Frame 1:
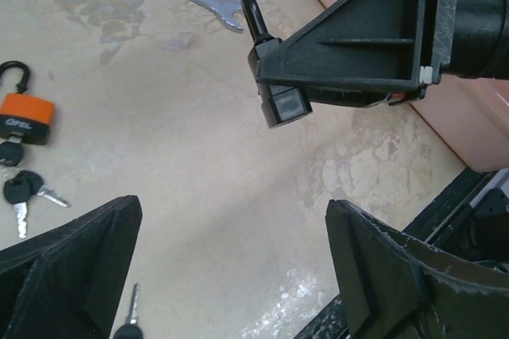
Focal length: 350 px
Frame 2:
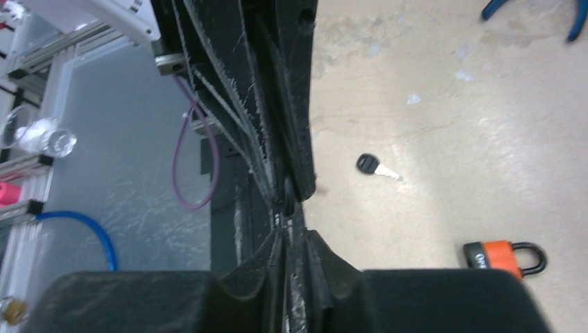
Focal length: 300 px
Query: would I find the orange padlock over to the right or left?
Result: right
